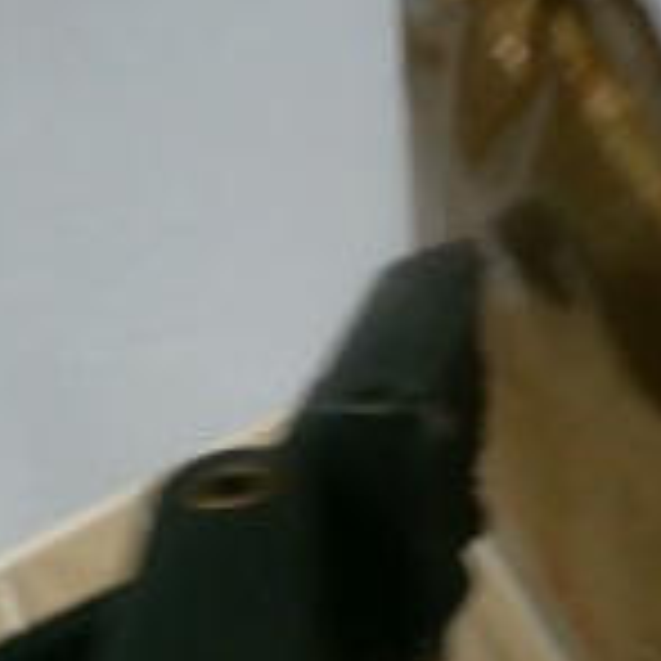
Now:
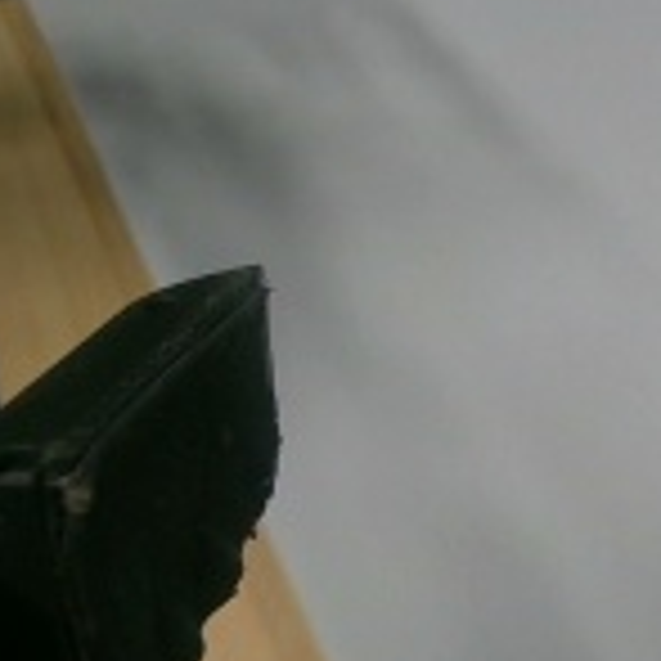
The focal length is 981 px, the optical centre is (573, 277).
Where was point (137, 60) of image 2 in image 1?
out of view
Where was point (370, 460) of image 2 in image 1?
out of view
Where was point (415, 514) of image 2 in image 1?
out of view
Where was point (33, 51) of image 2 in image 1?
out of view
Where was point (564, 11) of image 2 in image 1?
out of view
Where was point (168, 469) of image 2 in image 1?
on the gripper
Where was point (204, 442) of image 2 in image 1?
on the gripper
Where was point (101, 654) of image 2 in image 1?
on the gripper
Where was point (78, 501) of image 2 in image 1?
on the gripper
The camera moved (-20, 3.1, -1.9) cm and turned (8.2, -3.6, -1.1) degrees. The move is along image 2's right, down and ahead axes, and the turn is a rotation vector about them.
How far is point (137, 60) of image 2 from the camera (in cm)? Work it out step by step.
In image 1: out of view, so can't triangulate
Depth ≈ 40.2 cm
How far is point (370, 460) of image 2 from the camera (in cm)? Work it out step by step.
In image 1: out of view, so can't triangulate
Depth ≈ 26.9 cm
